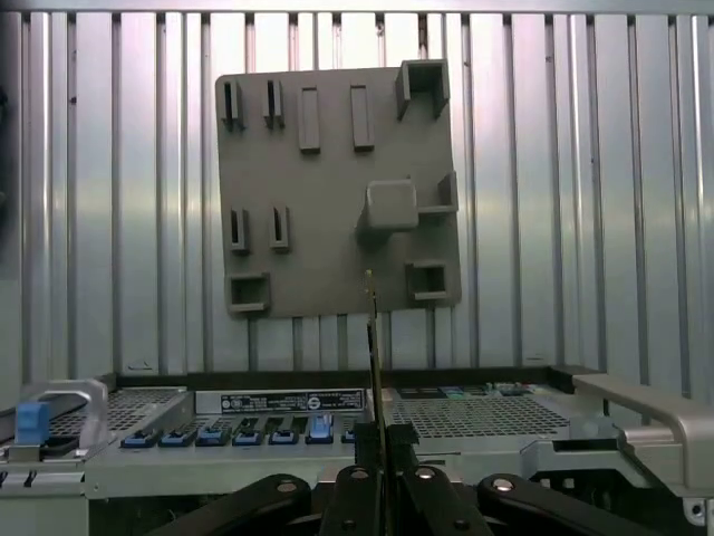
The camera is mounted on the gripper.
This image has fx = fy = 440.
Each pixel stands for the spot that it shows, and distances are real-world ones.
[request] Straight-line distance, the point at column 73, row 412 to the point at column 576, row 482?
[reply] 39.5 centimetres.
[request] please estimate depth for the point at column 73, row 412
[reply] 29.7 centimetres.
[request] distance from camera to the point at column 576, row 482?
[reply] 37.1 centimetres.
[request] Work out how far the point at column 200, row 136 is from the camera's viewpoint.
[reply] 39.7 centimetres.
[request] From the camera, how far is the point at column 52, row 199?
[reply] 38.9 centimetres.
